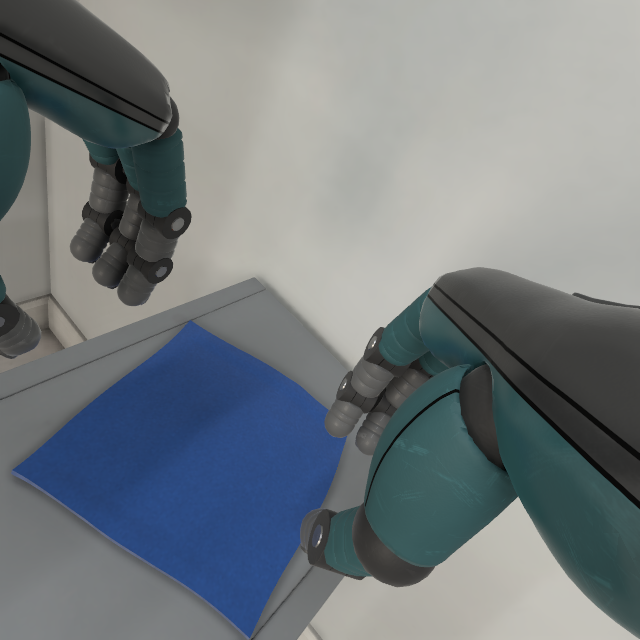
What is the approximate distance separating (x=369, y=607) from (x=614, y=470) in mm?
691

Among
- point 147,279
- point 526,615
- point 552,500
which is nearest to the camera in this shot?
point 552,500

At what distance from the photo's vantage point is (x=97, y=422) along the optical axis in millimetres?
319

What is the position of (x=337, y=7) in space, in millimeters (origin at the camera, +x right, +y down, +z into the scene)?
(14, -250, 344)

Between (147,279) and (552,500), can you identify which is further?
(147,279)

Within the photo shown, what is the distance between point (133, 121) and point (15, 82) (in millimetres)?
32

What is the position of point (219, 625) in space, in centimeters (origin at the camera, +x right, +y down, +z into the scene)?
(-6.3, 19.3, 27.0)

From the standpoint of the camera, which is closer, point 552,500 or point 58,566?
point 552,500

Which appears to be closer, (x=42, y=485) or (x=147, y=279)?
(x=147, y=279)

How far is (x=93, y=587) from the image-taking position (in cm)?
25.9

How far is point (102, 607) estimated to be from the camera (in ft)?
0.834

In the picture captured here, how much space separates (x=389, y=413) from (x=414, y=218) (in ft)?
0.726

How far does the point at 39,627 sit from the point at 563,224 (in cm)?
40.7

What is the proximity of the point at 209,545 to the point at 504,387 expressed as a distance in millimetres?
283

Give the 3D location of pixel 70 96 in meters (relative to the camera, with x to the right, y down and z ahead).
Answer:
(-0.065, -0.058, 0.112)

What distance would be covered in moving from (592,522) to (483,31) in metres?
0.328

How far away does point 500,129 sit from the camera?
0.302 meters

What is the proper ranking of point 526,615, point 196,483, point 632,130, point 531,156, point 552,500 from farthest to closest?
point 526,615 > point 196,483 > point 531,156 > point 632,130 > point 552,500

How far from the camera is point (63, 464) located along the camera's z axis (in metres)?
0.293

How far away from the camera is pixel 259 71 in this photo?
0.412 metres

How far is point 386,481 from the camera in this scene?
9.6 centimetres

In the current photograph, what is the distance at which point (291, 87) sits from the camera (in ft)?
1.300

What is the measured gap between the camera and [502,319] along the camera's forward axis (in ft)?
0.293
